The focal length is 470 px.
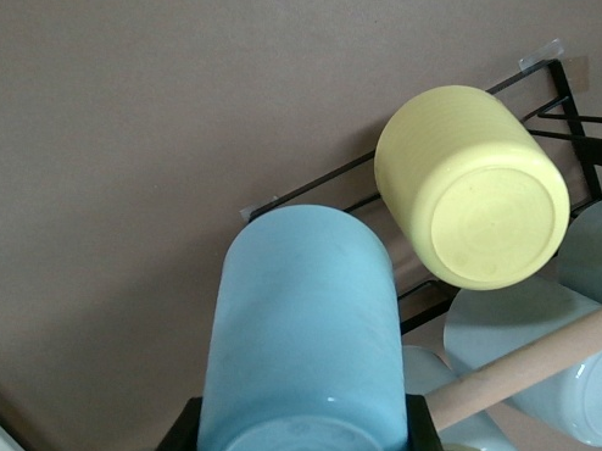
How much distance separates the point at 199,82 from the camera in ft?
0.98

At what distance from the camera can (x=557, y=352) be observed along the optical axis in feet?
0.53

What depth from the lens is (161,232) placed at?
32.5 centimetres

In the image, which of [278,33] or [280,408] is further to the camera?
[278,33]

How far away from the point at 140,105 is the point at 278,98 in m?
0.09

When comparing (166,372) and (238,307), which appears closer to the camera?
(238,307)

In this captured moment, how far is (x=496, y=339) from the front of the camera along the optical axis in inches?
8.65

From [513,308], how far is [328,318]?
13.1 cm

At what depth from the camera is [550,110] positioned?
317 millimetres

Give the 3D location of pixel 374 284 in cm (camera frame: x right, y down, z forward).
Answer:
(2.5, 2.0, 15.8)

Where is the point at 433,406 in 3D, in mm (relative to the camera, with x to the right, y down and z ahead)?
(48, 65, 165)

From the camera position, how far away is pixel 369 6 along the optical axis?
0.29m

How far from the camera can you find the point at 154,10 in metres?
0.29

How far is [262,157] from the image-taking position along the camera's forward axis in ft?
1.03

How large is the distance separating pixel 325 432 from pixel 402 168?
110 millimetres

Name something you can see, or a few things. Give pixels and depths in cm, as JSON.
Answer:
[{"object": "light blue cup", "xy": [302, 366], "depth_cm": 12.1}, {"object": "wooden rod", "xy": [578, 343], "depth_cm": 16.2}, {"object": "yellow cup", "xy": [473, 185], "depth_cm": 15.7}]

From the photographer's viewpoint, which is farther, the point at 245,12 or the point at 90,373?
the point at 90,373

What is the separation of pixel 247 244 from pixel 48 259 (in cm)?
21.0
